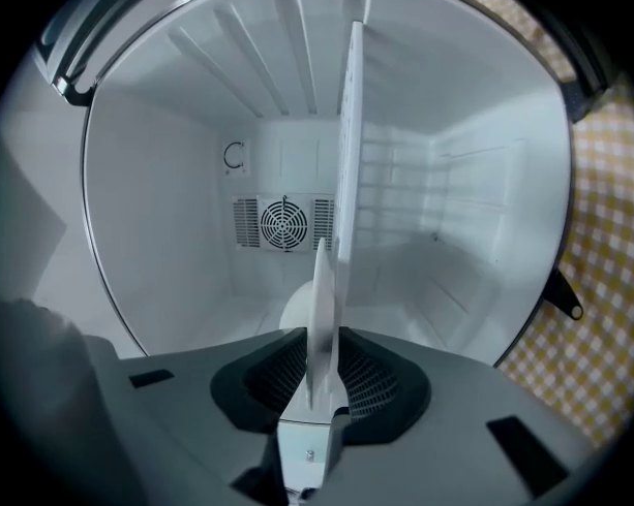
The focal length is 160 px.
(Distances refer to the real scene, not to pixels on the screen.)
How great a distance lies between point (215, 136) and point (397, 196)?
0.320 m

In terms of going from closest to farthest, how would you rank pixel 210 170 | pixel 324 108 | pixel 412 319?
pixel 324 108 → pixel 210 170 → pixel 412 319

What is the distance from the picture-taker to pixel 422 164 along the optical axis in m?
0.207

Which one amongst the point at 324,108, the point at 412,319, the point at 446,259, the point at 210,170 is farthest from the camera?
the point at 412,319

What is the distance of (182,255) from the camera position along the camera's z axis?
0.626ft

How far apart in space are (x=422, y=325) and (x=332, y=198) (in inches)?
10.54

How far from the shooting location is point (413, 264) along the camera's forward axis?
0.265 metres

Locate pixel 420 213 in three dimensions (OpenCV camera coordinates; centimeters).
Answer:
(17.7, -6.8, 23.5)

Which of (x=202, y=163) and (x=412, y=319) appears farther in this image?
(x=412, y=319)

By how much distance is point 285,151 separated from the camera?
21.7 cm

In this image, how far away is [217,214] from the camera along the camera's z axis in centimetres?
25.6

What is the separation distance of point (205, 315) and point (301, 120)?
0.358 m

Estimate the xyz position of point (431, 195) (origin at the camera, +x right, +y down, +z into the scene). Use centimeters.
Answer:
(19.0, -9.6, 21.6)

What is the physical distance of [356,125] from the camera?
0.220 feet

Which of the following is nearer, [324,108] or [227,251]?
[324,108]

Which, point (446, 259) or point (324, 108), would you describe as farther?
point (446, 259)

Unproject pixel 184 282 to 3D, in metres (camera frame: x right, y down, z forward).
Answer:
(-0.200, 0.044, 0.195)

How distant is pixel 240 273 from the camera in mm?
302

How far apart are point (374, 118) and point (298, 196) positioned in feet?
0.546

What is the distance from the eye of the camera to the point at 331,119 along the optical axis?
19.2 cm

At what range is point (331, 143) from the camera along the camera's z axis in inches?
8.18

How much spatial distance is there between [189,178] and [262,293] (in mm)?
246

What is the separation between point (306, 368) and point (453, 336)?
0.668 feet
